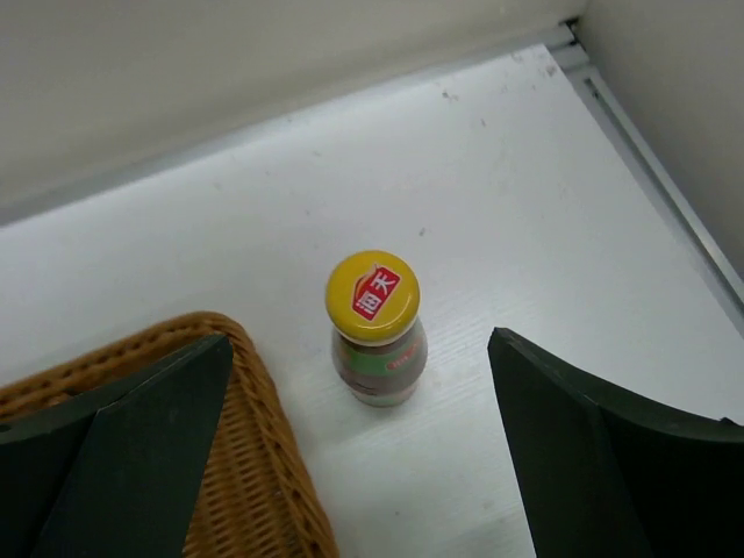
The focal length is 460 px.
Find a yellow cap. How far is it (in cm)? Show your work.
Position in the image: (373, 295)
Endpoints: (330, 318), (414, 276)
Size in pixels = √((414 - 330)² + (318 - 276)²) = 94 px
True size ≈ 3.2 cm
Distance from the camera = focal length · true size / size in pixels = 460 · 3.2 / 94 = 15.7 cm
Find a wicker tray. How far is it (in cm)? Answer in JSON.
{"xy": [257, 508], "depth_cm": 29.9}
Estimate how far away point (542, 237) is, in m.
0.367
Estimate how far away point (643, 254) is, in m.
0.361
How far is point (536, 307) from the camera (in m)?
0.348
